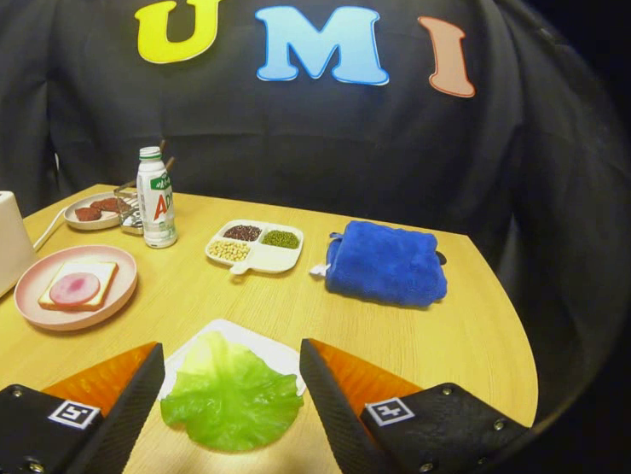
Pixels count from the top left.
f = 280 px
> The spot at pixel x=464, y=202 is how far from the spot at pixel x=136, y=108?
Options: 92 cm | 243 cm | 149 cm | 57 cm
92 cm
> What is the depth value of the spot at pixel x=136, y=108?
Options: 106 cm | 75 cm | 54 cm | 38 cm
54 cm
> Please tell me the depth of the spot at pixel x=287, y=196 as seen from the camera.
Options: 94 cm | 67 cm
67 cm
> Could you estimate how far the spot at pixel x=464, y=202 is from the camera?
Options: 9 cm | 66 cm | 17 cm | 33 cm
66 cm
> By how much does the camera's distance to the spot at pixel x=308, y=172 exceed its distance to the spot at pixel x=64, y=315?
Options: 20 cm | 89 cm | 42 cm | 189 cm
42 cm
